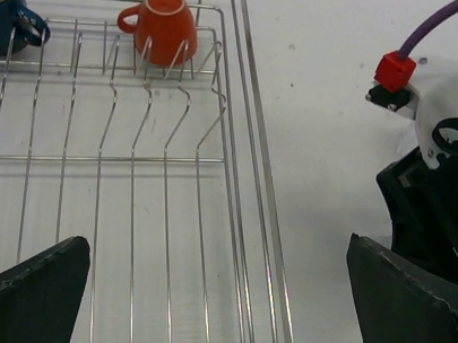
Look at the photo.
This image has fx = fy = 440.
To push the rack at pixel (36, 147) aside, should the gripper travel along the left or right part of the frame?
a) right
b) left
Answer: b
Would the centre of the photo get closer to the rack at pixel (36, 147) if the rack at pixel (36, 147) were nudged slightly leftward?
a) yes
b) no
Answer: b
